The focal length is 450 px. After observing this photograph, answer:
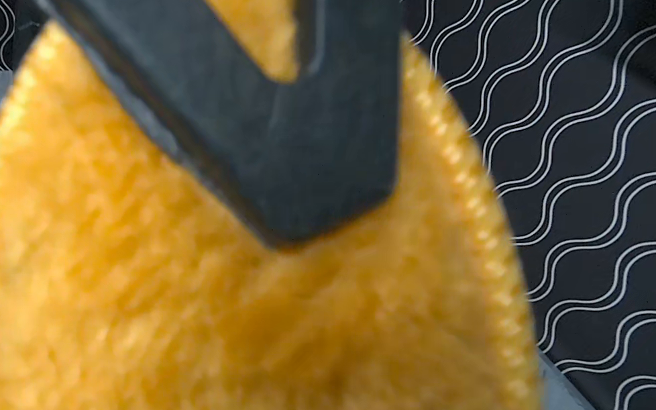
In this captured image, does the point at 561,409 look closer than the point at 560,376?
Yes

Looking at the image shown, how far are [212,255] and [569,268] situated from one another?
0.536m

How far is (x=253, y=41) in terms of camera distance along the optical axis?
0.061 meters

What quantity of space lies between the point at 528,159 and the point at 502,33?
0.128 metres

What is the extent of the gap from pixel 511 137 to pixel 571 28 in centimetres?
10.2

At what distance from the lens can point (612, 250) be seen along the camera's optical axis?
20.00 inches

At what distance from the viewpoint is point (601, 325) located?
0.515 meters

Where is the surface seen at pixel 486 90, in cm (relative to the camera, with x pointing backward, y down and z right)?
(-57.9, -11.4, 16.3)

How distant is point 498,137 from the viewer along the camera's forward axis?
1.873ft

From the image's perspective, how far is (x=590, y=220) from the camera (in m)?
0.518

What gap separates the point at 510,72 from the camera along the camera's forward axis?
56.1 centimetres

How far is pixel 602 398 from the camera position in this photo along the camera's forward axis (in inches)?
20.14

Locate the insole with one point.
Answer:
(245,383)

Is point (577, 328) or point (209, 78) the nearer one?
point (209, 78)

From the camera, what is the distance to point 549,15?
0.535m

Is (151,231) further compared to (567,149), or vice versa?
(567,149)

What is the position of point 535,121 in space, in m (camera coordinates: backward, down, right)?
(-0.547, -0.075, 0.200)

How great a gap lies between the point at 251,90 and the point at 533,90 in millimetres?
542
